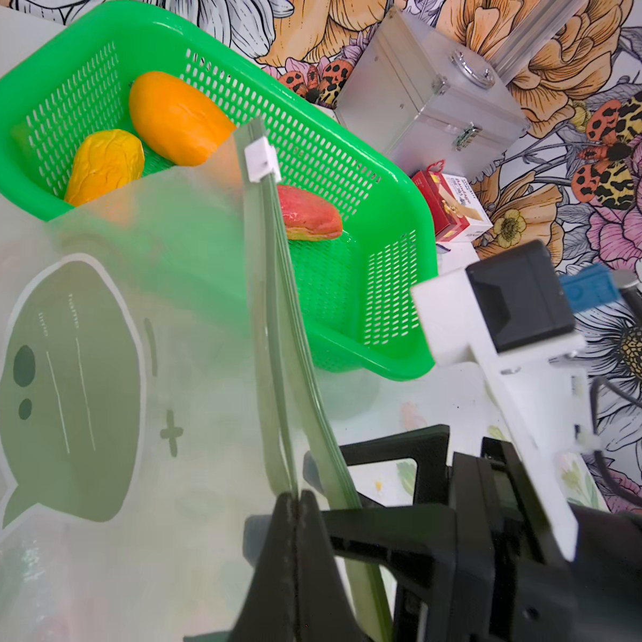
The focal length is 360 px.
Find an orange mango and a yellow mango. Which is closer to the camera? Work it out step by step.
Orange mango: pixel (181, 119), depth ≈ 34.9 cm
Yellow mango: pixel (106, 167), depth ≈ 29.9 cm
Depths: 29.9 < 34.9
Answer: yellow mango
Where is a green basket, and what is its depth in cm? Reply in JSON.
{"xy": [381, 370], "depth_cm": 28.8}
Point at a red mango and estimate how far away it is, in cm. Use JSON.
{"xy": [311, 214], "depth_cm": 40.3}
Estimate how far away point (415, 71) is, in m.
0.499
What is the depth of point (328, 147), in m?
0.418
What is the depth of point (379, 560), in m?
0.119
